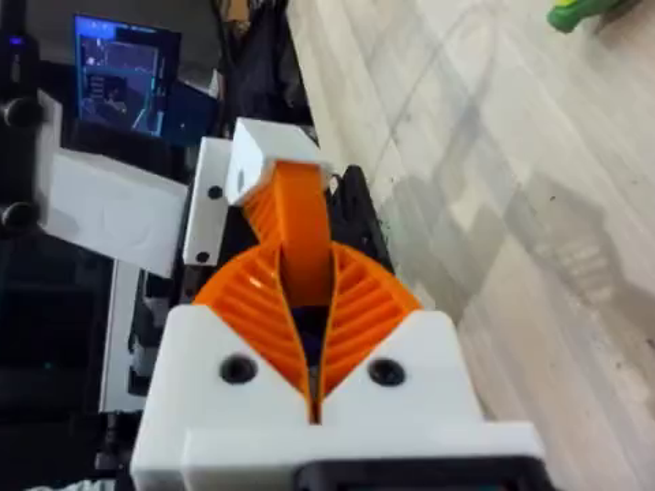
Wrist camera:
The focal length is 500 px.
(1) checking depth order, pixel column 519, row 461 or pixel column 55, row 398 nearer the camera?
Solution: Pixel column 519, row 461.
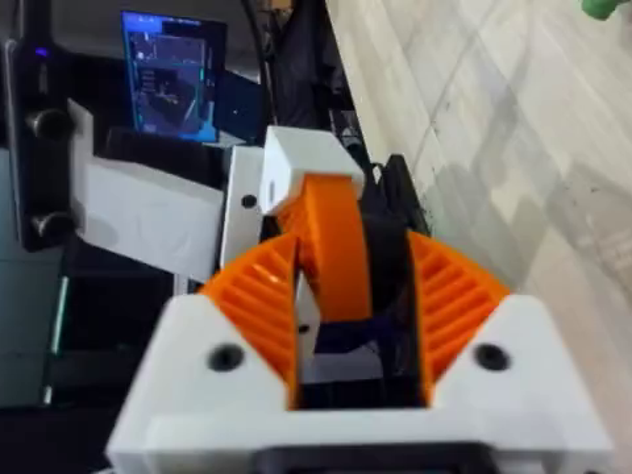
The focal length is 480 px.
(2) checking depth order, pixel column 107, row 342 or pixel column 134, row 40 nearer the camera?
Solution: Pixel column 134, row 40.
